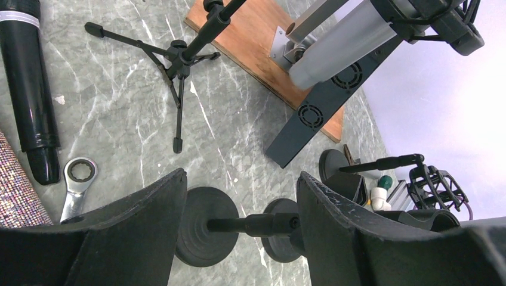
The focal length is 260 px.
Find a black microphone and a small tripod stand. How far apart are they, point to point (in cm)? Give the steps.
Black microphone: pixel (19, 11), depth: about 26.1 cm
Small tripod stand: pixel (179, 53), depth: about 32.7 cm
Offset across the image: about 14.7 cm
Depth offset = 32.7 - 26.1 = 6.6 cm
Straight-line distance = sqrt(offset across the image^2 + depth offset^2) = sqrt(14.7^2 + 6.6^2) = 16.1 cm
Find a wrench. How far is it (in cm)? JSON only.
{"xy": [78, 185], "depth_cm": 27.9}
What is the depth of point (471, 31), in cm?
13.1
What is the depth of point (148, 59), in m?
0.376
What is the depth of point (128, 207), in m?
0.089
